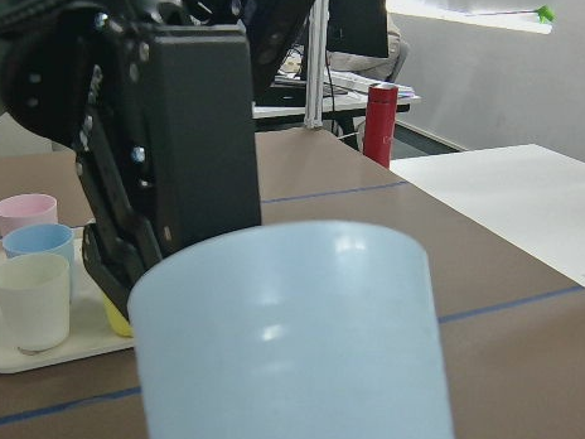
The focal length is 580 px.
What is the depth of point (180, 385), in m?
0.132
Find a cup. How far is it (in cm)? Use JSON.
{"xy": [291, 362], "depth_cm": 12.2}
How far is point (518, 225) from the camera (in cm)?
116.2
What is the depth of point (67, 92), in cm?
23.2
